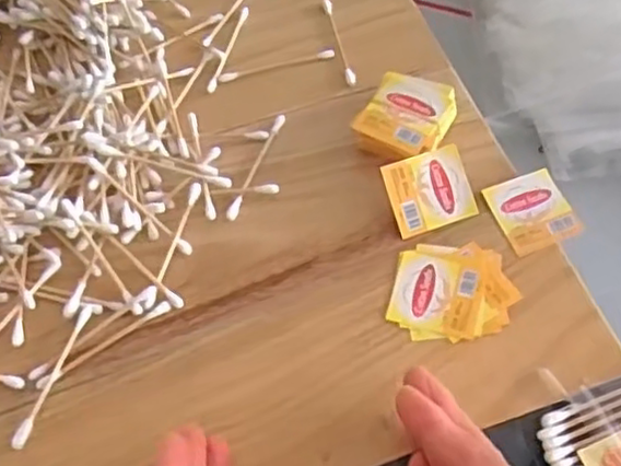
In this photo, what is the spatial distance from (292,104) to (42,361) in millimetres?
195

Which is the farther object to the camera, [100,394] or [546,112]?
[546,112]

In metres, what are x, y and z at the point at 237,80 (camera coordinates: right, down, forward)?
(-0.044, -0.091, 0.440)

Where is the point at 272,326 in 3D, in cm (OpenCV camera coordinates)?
(-1.8, 4.6, 35.9)

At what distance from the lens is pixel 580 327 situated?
0.347 metres

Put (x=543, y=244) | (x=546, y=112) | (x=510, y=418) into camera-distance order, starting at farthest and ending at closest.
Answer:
(x=546, y=112)
(x=543, y=244)
(x=510, y=418)

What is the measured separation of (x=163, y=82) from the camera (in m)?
0.434

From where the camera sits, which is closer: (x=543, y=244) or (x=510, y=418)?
(x=510, y=418)

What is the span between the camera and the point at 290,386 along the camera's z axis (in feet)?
1.126

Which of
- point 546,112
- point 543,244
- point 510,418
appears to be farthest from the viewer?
point 546,112

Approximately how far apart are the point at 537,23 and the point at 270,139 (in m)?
0.193

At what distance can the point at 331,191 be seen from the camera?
398mm

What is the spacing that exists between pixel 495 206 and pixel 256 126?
0.463 feet

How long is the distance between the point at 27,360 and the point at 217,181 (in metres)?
0.130

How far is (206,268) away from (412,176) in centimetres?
11.7

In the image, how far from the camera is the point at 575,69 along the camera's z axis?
448mm

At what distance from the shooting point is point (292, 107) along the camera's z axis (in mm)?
428

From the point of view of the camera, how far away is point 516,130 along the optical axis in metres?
0.454

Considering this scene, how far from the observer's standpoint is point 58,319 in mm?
366

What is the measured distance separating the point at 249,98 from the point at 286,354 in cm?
16.3

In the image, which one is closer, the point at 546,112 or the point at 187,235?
the point at 187,235

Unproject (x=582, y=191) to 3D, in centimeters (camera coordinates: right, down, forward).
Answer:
(16.6, -2.5, 44.1)

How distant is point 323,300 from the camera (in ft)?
1.200
